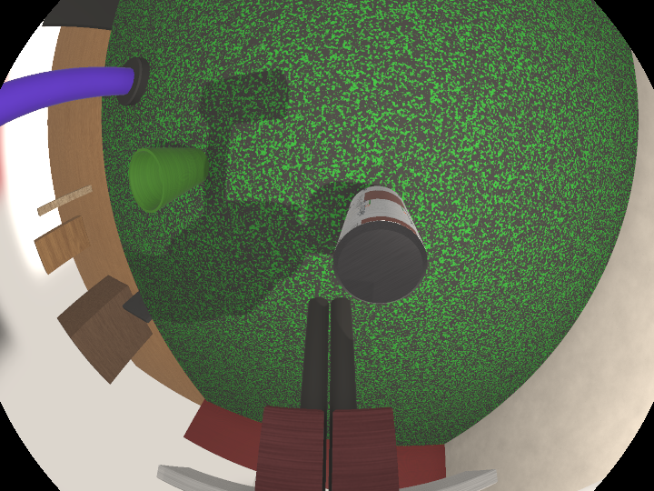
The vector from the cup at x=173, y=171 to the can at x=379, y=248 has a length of 22.2 cm.
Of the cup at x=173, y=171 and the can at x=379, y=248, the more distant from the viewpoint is the cup.
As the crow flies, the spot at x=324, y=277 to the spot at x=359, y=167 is 15.3 cm.
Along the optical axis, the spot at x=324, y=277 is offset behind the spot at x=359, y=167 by 7.3 cm.
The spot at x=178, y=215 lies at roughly 31.2 cm from the camera.
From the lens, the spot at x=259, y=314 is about 37.0 cm away.
